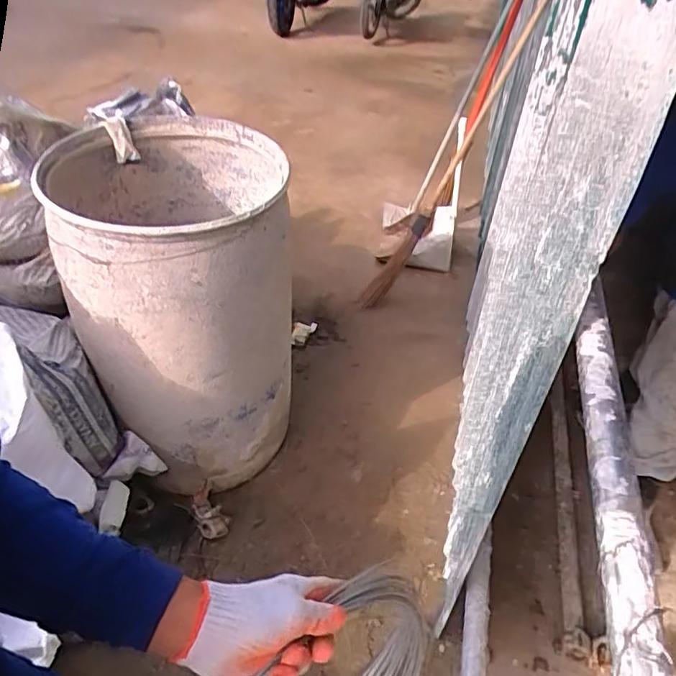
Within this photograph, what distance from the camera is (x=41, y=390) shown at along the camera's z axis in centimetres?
130.8

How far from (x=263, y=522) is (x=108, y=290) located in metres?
0.84

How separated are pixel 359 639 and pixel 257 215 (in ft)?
3.55

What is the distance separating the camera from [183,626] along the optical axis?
1.474 ft

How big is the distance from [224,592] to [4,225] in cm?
117.0

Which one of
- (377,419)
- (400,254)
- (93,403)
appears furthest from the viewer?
(400,254)

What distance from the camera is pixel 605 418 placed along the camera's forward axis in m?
0.68

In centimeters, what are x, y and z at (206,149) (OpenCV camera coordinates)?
(-36.8, -52.7, 160.2)

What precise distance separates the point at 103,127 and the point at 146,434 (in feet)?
2.62

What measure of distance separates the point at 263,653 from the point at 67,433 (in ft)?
3.53

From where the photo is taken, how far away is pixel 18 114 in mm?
1387

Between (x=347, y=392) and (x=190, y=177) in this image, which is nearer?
(x=190, y=177)

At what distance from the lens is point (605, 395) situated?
711 millimetres

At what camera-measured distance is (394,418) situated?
2.17 m

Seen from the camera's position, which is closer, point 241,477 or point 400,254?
point 241,477

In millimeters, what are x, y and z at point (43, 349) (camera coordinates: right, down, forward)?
(-699, 26, 1356)

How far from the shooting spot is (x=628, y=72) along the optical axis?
31.37 inches

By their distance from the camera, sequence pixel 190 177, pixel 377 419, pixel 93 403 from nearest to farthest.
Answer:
1. pixel 93 403
2. pixel 190 177
3. pixel 377 419

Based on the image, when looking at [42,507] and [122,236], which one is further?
[122,236]

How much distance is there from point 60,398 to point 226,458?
0.48m

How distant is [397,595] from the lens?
0.63 meters

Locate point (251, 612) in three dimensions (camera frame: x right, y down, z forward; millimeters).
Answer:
(-70, 222, 463)

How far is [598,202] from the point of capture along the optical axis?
0.83 meters
